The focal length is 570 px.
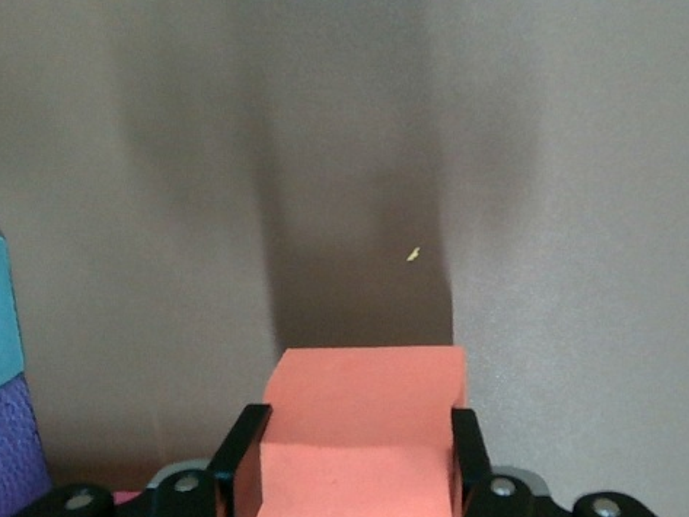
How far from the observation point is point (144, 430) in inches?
9.79

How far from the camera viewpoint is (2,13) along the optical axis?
0.21 m

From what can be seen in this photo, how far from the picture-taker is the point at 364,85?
19.4 centimetres

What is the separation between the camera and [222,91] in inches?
7.96

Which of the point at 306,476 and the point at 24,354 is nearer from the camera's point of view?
the point at 306,476

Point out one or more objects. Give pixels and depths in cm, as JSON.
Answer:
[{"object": "orange block", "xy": [360, 380], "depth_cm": 17.0}]

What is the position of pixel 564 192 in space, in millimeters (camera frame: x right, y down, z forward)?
(78, -23, 193)

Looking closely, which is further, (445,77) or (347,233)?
(347,233)

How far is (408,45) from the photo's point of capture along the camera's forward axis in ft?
0.61

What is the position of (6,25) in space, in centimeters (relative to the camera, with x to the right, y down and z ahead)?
(-11.9, -8.3, 20.8)

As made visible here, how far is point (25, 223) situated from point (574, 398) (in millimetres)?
224

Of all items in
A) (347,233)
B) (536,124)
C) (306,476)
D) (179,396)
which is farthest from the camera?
(179,396)

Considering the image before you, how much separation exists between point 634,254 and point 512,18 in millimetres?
93

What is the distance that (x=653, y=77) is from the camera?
177mm

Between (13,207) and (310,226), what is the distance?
117 mm

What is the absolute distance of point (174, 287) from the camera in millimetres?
227

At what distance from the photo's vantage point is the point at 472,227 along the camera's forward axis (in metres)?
0.20

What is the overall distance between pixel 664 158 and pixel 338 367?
5.17 inches
